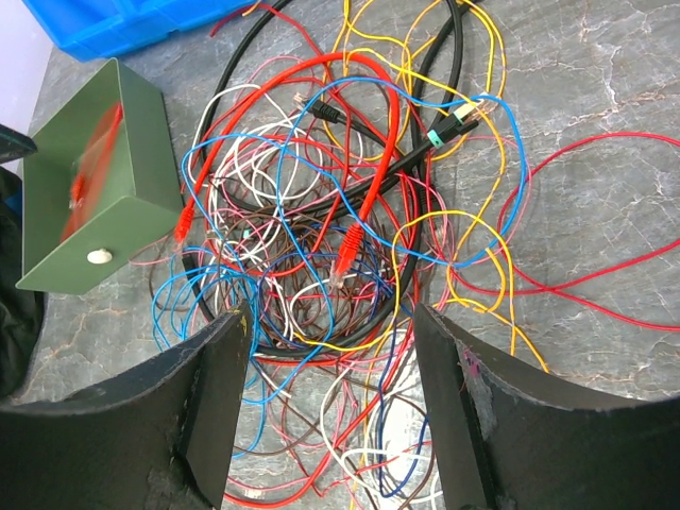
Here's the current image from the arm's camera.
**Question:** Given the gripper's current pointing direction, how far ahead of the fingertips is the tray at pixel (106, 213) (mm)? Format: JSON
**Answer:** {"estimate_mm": 188}

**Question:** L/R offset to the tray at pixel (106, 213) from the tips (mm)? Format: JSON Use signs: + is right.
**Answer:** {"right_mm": -203}

